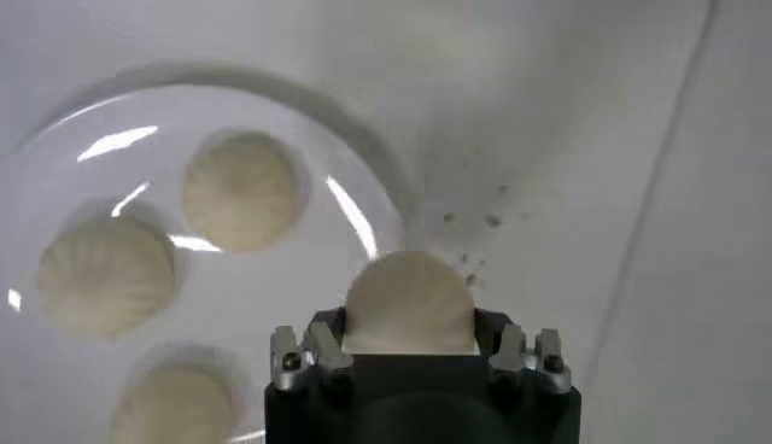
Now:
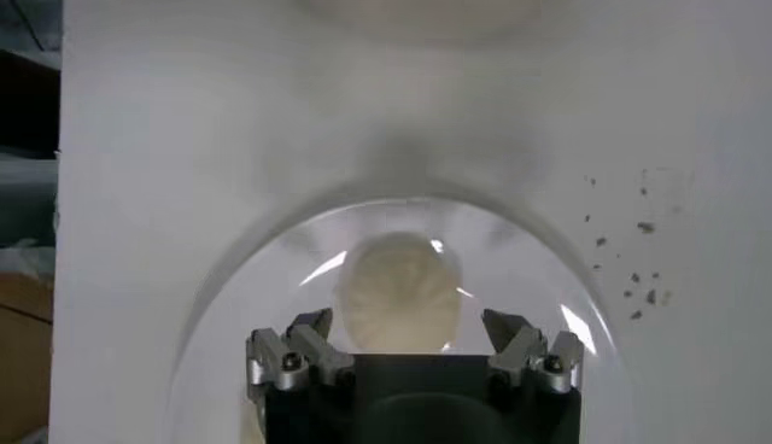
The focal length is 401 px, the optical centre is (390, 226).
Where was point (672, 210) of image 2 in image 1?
[520, 215]
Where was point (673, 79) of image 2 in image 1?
[571, 104]
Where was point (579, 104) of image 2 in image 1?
[481, 91]
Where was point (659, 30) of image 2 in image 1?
[578, 56]
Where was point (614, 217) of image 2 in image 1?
[469, 202]
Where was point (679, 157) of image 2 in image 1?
[546, 173]
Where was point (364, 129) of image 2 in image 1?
[274, 31]
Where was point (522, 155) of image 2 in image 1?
[412, 115]
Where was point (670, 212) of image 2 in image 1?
[518, 216]
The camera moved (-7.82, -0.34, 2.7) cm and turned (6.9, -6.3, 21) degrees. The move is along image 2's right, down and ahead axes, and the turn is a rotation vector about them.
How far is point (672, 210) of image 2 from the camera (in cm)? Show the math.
Match in image 1: (520, 215)
Lens distortion: small
Without the rotation = (520, 215) rotated by (-6.9, 6.3, -21) degrees = (565, 207)
Disparity in x = 565 - 672 = -107 px
Pixels from centre = 565 - 390 = 175 px
Depth = (focal length * move right - pixels from centre * move ahead) / disparity = (401 * (-7.82) - 175 * 2.7) / (-107) = (-3135.82 - 472.5) / (-107) = -3608.32 / (-107) = 33.7 cm
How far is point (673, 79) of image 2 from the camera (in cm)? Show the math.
Match in image 1: (571, 104)
Lens distortion: small
Without the rotation = (571, 104) rotated by (-6.9, 6.3, -21) degrees = (569, 85)
Disparity in x = 569 - 673 = -104 px
Pixels from centre = 569 - 390 = 179 px
Depth = (focal length * move right - pixels from centre * move ahead) / disparity = (401 * (-7.82) - 179 * 2.7) / (-104) = (-3135.82 - 483.3) / (-104) = -3619.12 / (-104) = 34.8 cm
